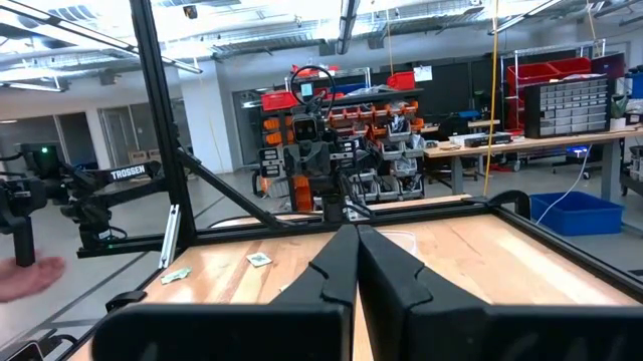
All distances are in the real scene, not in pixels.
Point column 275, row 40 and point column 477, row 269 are 5.02 m apart.
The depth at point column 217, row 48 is 4.91 m.
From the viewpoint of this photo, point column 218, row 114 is 5.20 m away.
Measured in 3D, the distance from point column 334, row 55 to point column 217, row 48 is 1.78 m.
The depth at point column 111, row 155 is 5.01 m.
